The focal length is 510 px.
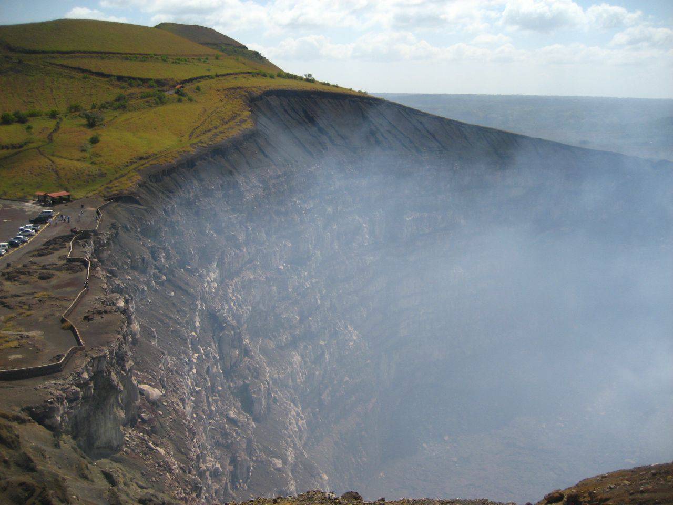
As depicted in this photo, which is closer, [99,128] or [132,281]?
[132,281]

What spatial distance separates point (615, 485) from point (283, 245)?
54.6 metres

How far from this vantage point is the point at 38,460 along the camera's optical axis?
2189 centimetres

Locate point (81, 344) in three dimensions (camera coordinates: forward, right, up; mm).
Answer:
(30219, -15093, -5456)

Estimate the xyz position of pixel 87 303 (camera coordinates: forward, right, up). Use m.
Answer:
(35.75, -17.41, -3.59)

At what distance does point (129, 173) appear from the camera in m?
61.9

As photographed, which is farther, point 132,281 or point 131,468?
point 132,281

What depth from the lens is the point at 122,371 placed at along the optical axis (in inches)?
1292

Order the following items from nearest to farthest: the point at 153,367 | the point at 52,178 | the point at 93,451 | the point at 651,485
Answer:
the point at 651,485 < the point at 93,451 < the point at 153,367 < the point at 52,178

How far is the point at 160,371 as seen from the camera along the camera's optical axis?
4109cm

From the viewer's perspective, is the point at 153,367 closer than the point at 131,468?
No

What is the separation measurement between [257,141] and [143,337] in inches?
1651

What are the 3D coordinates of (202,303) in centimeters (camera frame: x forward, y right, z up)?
(5675, -1486, -569)

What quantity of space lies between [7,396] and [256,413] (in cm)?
3674

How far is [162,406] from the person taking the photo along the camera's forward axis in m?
38.1

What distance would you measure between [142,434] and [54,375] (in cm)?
892

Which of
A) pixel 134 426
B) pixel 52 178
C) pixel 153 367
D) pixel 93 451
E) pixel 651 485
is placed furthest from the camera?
pixel 52 178

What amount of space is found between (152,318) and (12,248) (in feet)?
43.5

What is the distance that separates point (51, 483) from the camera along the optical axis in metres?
20.8

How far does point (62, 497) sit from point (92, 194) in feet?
144

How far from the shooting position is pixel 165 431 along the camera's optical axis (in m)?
36.4

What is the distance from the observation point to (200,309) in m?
55.6

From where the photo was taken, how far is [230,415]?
53.6 m
